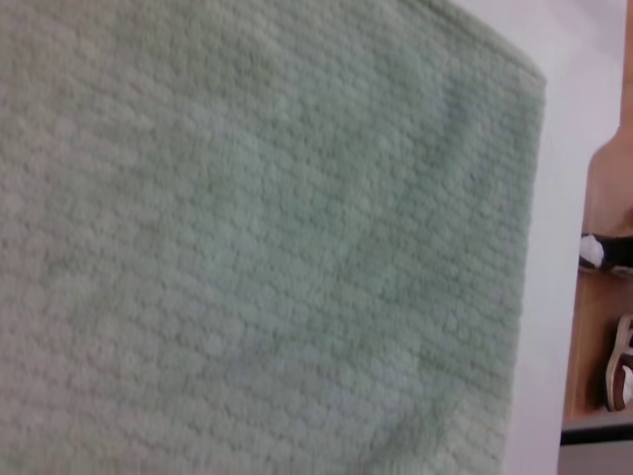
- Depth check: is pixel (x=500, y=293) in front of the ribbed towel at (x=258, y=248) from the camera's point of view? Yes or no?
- no
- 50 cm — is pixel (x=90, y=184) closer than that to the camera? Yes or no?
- yes
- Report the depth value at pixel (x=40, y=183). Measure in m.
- around 0.207 m
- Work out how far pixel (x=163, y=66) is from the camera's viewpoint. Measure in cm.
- around 24.3 cm
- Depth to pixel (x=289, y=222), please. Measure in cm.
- around 24.7 cm
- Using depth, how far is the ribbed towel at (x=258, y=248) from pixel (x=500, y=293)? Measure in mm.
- around 125 mm
